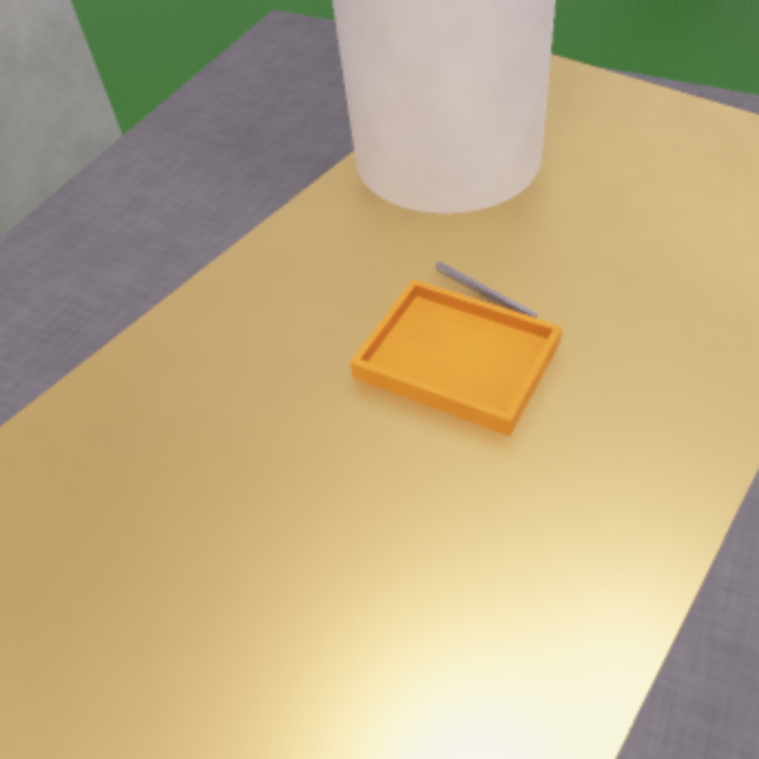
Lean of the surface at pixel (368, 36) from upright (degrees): 1°
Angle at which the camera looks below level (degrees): 49°
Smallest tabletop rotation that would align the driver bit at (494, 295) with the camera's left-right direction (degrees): 43°
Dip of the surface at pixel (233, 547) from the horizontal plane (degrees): 0°
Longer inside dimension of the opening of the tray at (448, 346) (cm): 7.5 cm
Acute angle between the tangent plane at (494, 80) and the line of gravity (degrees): 1°
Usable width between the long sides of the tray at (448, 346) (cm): 5.6 cm
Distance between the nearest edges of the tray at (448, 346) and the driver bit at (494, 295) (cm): 0.6 cm
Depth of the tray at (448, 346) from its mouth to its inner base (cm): 0.8 cm
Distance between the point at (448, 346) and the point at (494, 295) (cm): 4.1 cm
